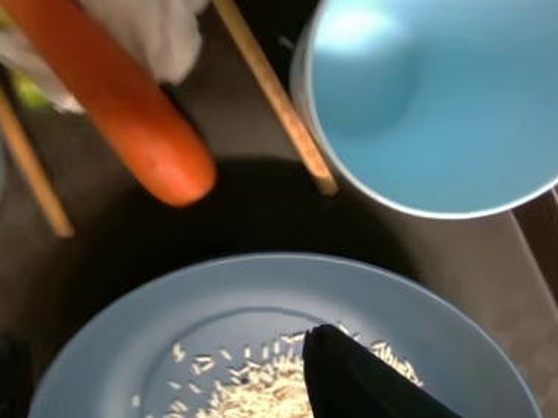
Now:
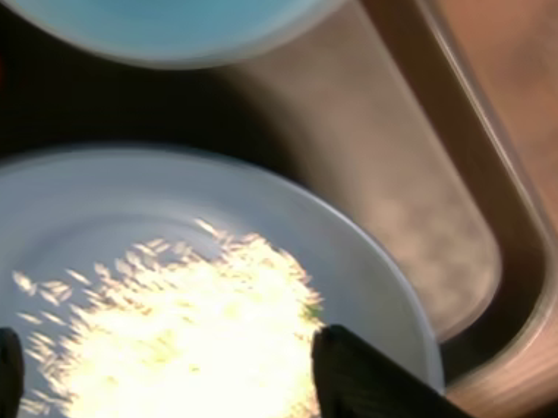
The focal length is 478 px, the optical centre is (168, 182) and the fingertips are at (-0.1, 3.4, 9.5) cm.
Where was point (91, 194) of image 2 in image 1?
[259, 288]
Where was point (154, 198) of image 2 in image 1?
[309, 297]
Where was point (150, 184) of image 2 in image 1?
[311, 287]
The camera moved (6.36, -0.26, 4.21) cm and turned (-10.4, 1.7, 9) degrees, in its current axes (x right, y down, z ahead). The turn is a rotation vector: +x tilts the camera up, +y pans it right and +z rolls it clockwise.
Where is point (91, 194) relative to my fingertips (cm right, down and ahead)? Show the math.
Match in image 1: (259, 288)
Lens distortion: small
Corrected for the turn = (259, 288) rotated by (10.4, -1.7, -9) degrees = (251, 186)
Shift in x = 251 - 91 = 160 px
Pixels from centre = 251 - 168 = 83 px
Depth = (focal length · move right - pixels from centre · move ahead) / shift = (478 · 6.36 - 83 · 4.21) / 160 = (3040.08 - 349.43) / 160 = 2690.65 / 160 = 16.8 cm
Right of the camera = (x - centre x) · depth / focal length = (91 - 168) · 16.8 / 478 = -2.7 cm
Down from the camera = (y - centre y) · depth / focal length = (194 - 182) · 16.8 / 478 = 0.4 cm
Offset = (right, down, depth) - fingertips = (-2.7, 0.4, 16.8) - (-0.1, 3.4, 9.5) = (-2.6, -3.0, 7.3) cm
Between the fingers? no
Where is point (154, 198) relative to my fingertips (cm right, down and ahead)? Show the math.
Match in image 1: (309, 297)
Lens distortion: small
Corrected for the turn = (309, 297) rotated by (10.4, -1.7, -9) degrees = (300, 186)
Shift in x = 300 - 154 = 146 px
Pixels from centre = 300 - 168 = 132 px
Depth = (focal length · move right - pixels from centre · move ahead) / shift = (478 · 6.36 - 132 · 4.21) / 146 = (3040.08 - 555.72) / 146 = 2484.36 / 146 = 17.0 cm
Right of the camera = (x - centre x) · depth / focal length = (154 - 168) · 17.0 / 478 = -0.5 cm
Down from the camera = (y - centre y) · depth / focal length = (198 - 182) · 17.0 / 478 = 0.6 cm
Offset = (right, down, depth) - fingertips = (-0.5, 0.6, 17.0) - (-0.1, 3.4, 9.5) = (-0.4, -2.8, 7.5) cm
Between the fingers? no
